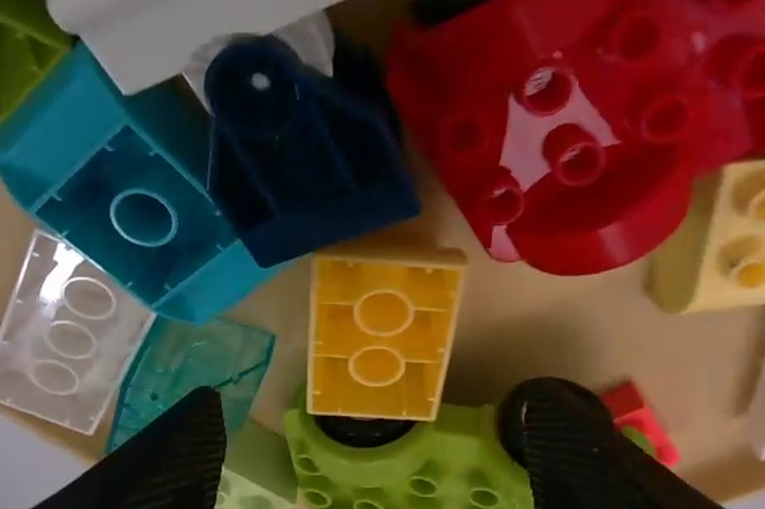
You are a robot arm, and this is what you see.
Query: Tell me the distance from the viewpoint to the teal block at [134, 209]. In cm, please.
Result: 10.2 cm
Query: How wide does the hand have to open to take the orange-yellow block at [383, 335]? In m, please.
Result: 0.033 m
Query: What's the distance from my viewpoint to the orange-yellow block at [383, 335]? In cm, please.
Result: 12.1 cm
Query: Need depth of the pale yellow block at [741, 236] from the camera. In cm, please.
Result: 11.0 cm
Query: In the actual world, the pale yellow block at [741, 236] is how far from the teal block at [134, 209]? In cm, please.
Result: 12.4 cm
